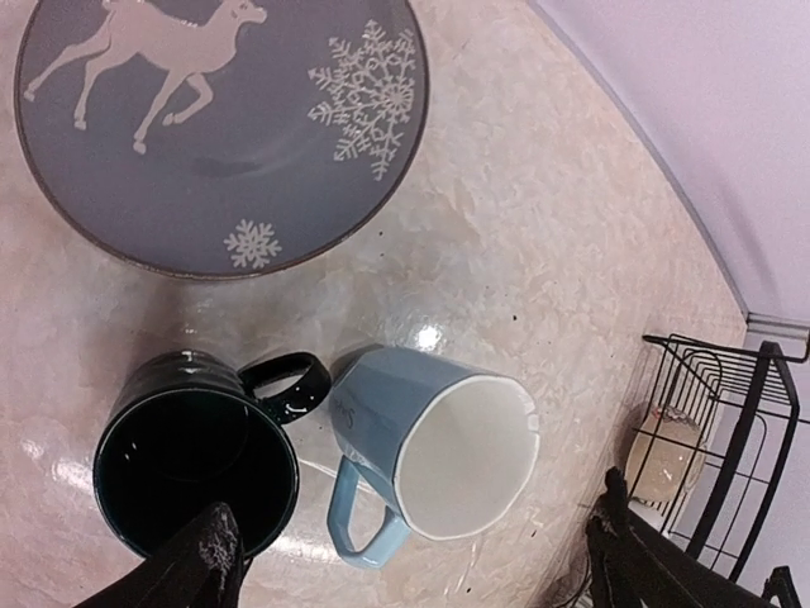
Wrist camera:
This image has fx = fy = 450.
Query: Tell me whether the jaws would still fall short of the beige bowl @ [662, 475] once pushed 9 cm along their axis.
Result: yes
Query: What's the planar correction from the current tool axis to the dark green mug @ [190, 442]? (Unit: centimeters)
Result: left: 12.4 cm / down: 8.3 cm
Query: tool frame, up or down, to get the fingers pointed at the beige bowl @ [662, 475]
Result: down
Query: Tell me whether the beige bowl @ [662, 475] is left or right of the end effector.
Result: right
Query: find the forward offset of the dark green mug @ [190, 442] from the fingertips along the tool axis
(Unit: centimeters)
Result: 10.8 cm
